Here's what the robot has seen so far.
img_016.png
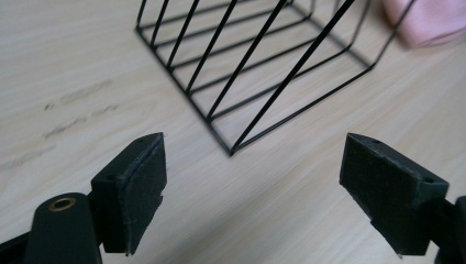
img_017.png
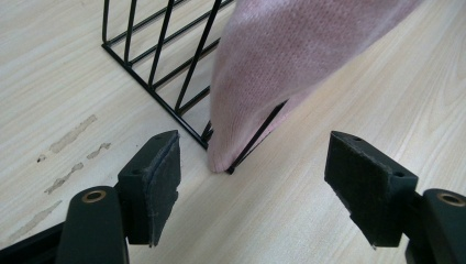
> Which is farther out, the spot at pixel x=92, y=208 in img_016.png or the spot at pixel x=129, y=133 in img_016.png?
Of the spot at pixel x=92, y=208 in img_016.png and the spot at pixel x=129, y=133 in img_016.png, the one sitting further away is the spot at pixel x=129, y=133 in img_016.png.
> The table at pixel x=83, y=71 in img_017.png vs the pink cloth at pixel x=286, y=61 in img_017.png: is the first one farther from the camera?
yes
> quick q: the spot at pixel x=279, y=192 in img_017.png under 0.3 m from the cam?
yes
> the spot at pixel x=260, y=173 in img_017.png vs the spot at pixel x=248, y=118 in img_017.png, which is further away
Of the spot at pixel x=260, y=173 in img_017.png and the spot at pixel x=248, y=118 in img_017.png, the more distant from the viewpoint is the spot at pixel x=260, y=173 in img_017.png.
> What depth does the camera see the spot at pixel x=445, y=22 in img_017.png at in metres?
Relative to the camera, the spot at pixel x=445, y=22 in img_017.png sits at a depth of 0.277 m.
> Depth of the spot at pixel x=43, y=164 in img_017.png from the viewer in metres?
From the look of it, the spot at pixel x=43, y=164 in img_017.png is 0.171 m from the camera.
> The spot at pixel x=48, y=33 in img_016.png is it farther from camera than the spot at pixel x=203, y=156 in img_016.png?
yes
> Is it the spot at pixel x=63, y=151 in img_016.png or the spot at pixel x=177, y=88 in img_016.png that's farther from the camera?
In terms of distance to the camera, between the spot at pixel x=63, y=151 in img_016.png and the spot at pixel x=177, y=88 in img_016.png the larger belongs to the spot at pixel x=177, y=88 in img_016.png.
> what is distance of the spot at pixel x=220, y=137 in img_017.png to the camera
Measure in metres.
Along the camera's viewing axis, the spot at pixel x=220, y=137 in img_017.png is 0.132 m out.
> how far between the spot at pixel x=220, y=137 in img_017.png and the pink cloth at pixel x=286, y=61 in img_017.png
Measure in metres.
The estimated distance from the pink cloth at pixel x=286, y=61 in img_017.png to the spot at pixel x=220, y=137 in img_017.png is 0.064 m.
